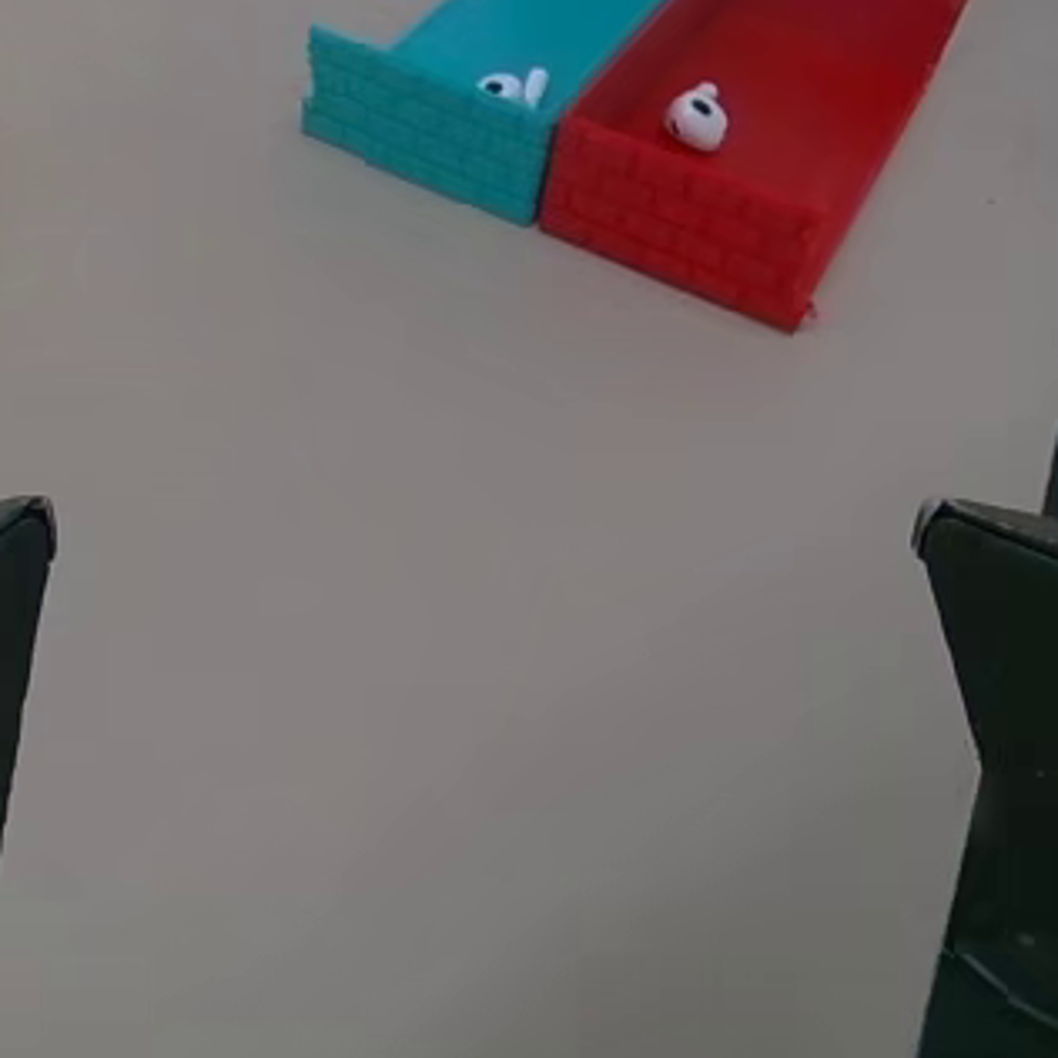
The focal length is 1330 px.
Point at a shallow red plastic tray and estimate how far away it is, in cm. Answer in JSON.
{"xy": [815, 35], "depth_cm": 41.7}
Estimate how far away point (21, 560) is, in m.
0.096
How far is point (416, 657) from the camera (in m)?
0.254
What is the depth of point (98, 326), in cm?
30.7
